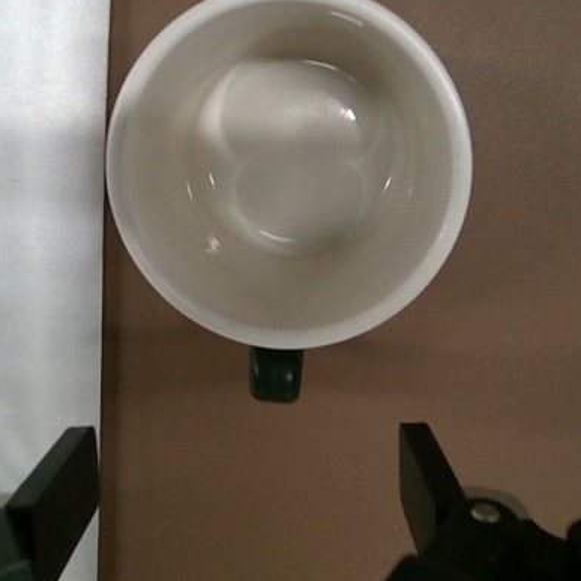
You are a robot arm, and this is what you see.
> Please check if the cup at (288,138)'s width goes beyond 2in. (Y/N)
Y
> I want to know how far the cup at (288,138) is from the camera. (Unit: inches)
9.1
